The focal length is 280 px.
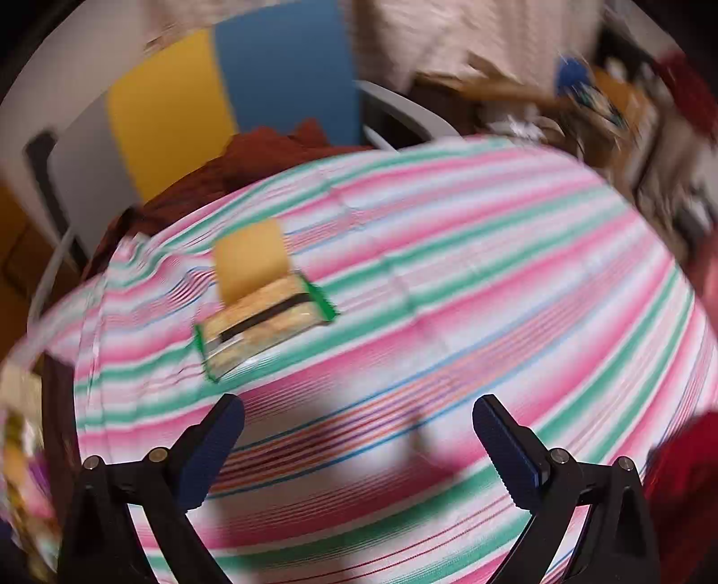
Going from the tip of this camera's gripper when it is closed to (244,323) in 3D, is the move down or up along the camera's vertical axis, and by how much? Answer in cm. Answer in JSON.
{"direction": "up", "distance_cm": 3.0}

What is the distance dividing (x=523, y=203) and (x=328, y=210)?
0.745 feet

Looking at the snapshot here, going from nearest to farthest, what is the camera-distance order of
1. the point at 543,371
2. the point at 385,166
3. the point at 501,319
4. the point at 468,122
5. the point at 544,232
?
the point at 543,371, the point at 501,319, the point at 544,232, the point at 385,166, the point at 468,122

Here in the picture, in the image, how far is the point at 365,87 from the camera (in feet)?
2.00

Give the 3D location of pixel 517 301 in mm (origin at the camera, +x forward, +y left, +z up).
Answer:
(203, -133, 12)

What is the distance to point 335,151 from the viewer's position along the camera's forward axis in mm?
341

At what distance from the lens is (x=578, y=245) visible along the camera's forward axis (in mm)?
228

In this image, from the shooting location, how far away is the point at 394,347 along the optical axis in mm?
194

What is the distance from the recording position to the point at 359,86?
2.029 ft

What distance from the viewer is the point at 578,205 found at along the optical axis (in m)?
0.26

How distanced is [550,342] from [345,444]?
0.17 metres

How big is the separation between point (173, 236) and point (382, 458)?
0.35 m

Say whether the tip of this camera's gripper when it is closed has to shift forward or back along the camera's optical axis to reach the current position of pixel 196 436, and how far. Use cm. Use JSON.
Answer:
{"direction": "back", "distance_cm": 5.6}

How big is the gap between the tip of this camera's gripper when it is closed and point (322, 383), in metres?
0.06

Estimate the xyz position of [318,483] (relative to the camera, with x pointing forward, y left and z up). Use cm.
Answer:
(15.0, 2.5, -10.6)

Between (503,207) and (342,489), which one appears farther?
(503,207)

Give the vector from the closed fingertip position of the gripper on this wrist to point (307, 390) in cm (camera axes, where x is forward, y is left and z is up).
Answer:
(5.5, 3.6, -1.5)

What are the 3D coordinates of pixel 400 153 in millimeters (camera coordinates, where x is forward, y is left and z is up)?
(307, -55, 206)

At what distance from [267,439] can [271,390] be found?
0.04 meters

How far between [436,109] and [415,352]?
0.76 metres

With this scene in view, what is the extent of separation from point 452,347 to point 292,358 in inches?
4.59

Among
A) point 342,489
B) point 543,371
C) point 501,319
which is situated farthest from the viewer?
point 501,319

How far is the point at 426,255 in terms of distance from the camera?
235mm

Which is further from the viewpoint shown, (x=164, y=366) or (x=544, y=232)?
(x=544, y=232)

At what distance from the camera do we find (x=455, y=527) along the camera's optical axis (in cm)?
12.4

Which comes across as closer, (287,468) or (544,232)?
(287,468)

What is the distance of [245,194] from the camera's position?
0.30 metres
